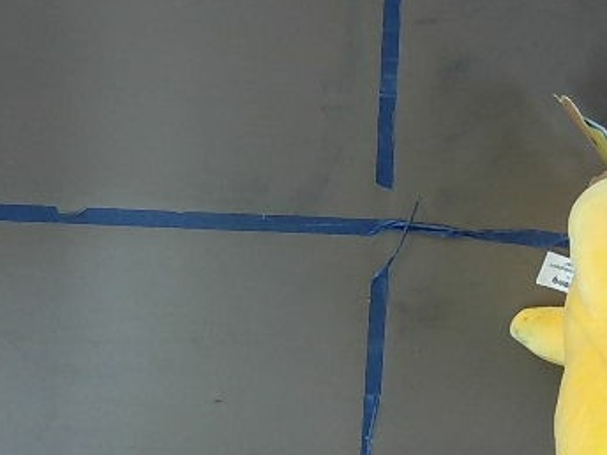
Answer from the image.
viewer distance to point (475, 6) (centimeters): 45.9
viewer distance to point (353, 11) (centimeters): 46.1
viewer distance to point (422, 286) (centimeters): 47.6
